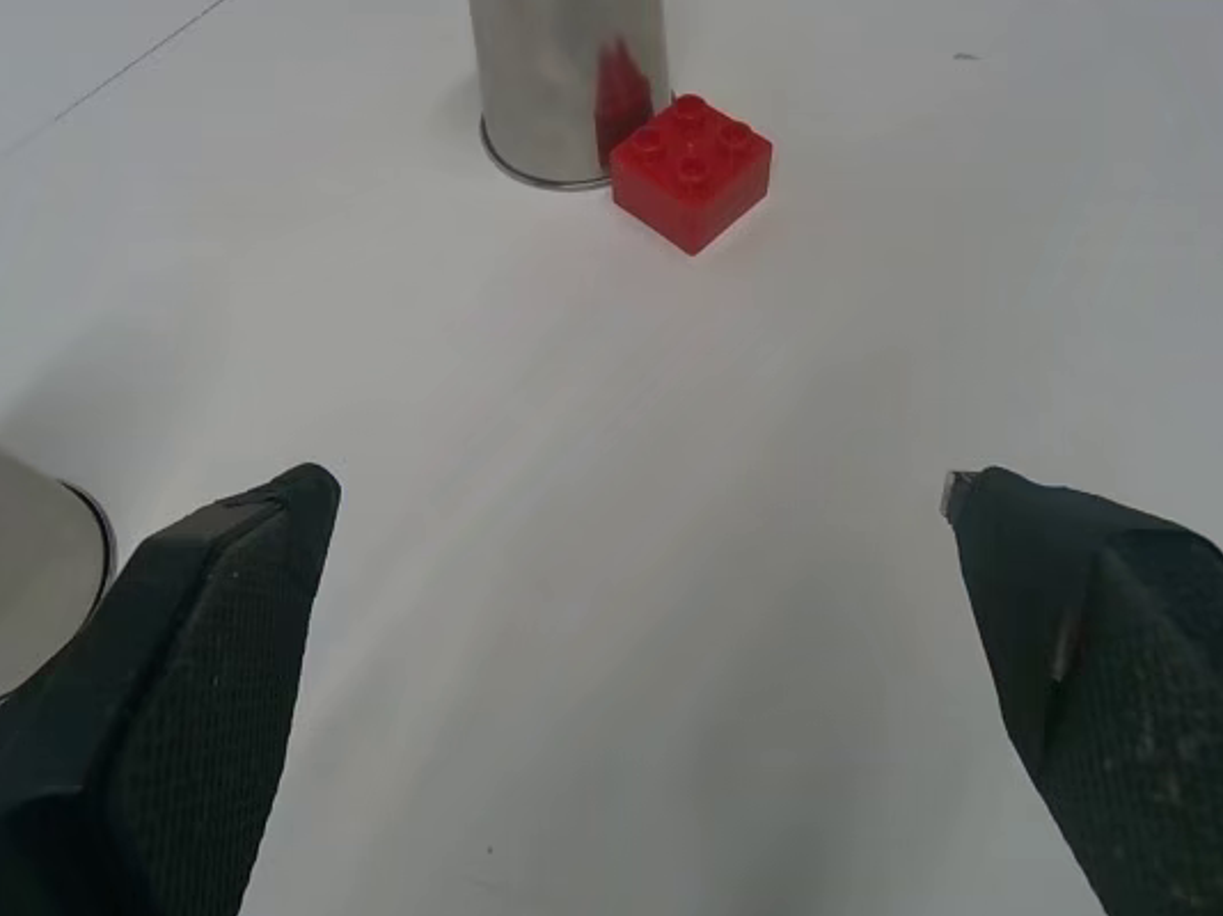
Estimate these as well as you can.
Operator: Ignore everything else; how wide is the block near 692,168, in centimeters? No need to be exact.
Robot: 4
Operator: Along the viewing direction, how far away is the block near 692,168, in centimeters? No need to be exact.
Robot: 24
